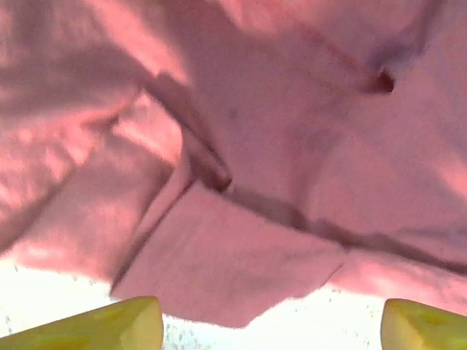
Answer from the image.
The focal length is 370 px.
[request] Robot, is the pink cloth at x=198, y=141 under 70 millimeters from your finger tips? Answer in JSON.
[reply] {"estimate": false}
